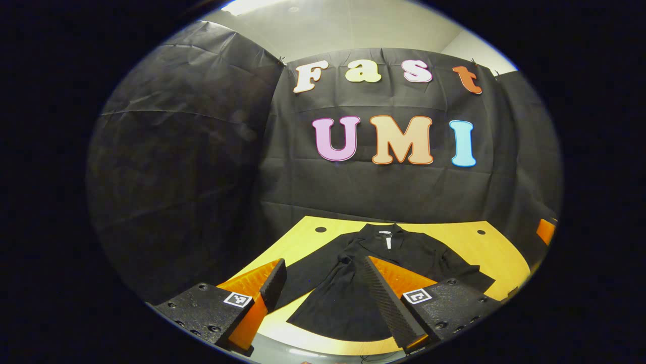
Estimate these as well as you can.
1. Which one's nearer, the surface at [349, 112] or the surface at [312, 175]?
The closer one is the surface at [349, 112].
2. Find the depth of the surface at [442, 229].
That's 0.542m.
3. Which is further into the scene, the surface at [427, 253] or the surface at [258, 135]?
The surface at [258, 135], it's more distant.
4. Which is nearest the camera out of the surface at [308, 269] and the surface at [220, 119]?
The surface at [308, 269] is the nearer one.
